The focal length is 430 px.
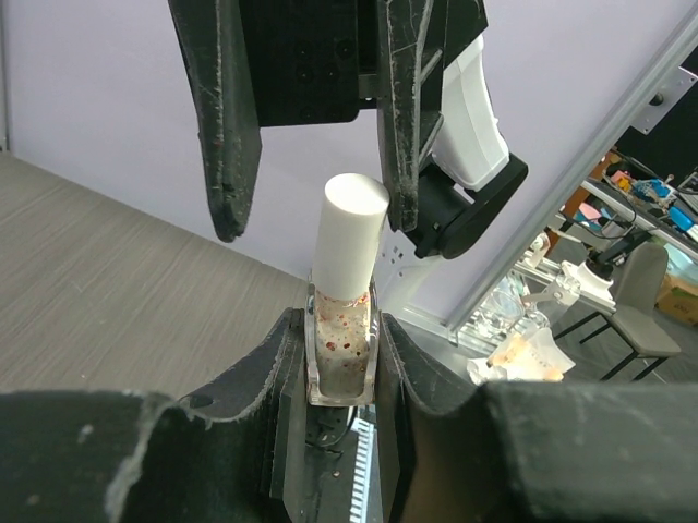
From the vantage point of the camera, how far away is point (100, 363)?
58.2 centimetres

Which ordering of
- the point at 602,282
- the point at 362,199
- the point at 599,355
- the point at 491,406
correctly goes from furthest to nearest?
the point at 599,355 > the point at 602,282 > the point at 362,199 > the point at 491,406

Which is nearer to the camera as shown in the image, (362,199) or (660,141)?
(362,199)

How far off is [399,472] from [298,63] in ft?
0.438

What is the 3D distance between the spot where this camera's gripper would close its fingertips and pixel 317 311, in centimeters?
3.4

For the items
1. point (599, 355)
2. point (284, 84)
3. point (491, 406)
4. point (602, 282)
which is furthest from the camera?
point (599, 355)

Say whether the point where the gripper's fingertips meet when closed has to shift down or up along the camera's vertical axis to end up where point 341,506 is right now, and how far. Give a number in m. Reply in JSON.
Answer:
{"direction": "down", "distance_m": 0.306}

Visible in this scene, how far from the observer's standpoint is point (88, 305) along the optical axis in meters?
0.641

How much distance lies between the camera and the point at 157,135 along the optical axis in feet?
2.642

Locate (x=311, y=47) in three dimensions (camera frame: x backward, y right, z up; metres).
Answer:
(-0.147, -0.013, 0.075)

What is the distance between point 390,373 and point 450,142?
12.49 inches

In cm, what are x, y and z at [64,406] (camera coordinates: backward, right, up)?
(-3.2, -2.2, -1.1)

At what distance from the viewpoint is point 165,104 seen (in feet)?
2.530

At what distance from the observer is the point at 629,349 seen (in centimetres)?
318.6

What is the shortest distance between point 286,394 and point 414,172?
5.8 cm

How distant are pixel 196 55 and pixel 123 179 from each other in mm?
878

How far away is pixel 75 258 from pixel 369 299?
734 mm

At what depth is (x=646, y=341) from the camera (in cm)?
233.2

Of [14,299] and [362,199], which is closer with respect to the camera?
[362,199]

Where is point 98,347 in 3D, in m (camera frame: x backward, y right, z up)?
(-0.598, -0.354, -0.117)

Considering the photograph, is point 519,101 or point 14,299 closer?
point 14,299

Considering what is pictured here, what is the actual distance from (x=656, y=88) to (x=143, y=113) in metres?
0.870

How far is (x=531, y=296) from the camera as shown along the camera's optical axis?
1033 mm

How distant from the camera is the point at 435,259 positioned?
491 millimetres

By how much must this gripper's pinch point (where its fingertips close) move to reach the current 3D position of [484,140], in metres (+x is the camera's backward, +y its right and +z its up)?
(-0.233, 0.124, 0.129)

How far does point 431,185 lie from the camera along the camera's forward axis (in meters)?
0.468

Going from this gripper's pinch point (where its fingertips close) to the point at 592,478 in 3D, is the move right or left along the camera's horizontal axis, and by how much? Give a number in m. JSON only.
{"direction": "right", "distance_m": 0.020}
